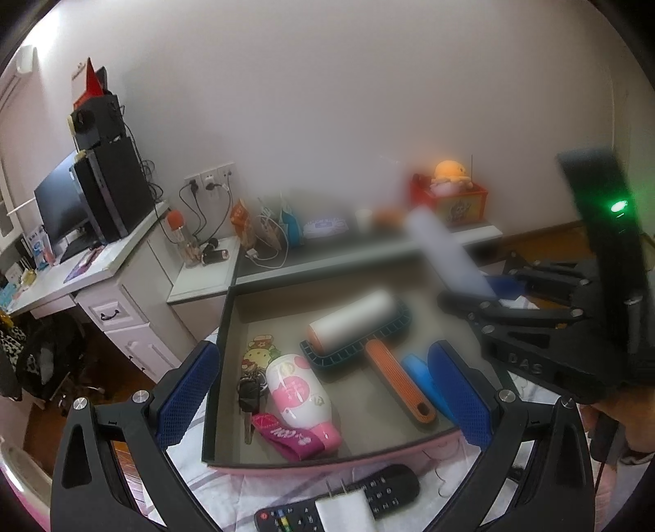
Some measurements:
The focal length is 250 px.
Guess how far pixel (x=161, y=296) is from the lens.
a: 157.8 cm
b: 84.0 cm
b: 84.0 cm
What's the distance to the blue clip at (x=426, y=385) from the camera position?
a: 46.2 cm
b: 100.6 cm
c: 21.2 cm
c: 21.2 cm
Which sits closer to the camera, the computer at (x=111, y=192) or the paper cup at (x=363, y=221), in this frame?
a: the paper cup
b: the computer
b: the computer
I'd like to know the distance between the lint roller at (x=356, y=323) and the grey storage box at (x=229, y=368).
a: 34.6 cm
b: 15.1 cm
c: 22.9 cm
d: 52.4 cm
b: 15.1 cm
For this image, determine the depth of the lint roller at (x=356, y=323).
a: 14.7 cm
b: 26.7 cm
b: 26.7 cm
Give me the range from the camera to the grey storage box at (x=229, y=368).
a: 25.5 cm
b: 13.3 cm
a: 25.5 cm
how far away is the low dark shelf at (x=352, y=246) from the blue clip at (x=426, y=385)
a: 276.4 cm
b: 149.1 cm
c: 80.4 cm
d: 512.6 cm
c: 80.4 cm
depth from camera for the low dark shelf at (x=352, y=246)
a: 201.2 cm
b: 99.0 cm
b: 99.0 cm
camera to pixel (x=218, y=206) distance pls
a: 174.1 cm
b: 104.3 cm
b: 104.3 cm
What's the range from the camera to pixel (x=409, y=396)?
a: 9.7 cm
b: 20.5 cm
b: 20.5 cm
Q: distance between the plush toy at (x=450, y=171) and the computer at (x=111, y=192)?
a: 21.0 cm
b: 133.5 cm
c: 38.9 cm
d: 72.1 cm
b: 133.5 cm
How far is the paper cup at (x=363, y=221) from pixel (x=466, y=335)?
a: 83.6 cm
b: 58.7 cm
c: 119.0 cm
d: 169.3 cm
a: 83.6 cm
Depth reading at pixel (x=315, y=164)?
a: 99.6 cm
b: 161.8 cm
a: 99.6 cm
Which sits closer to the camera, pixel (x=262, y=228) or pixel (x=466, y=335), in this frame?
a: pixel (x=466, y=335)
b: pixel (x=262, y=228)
a: pixel (x=466, y=335)
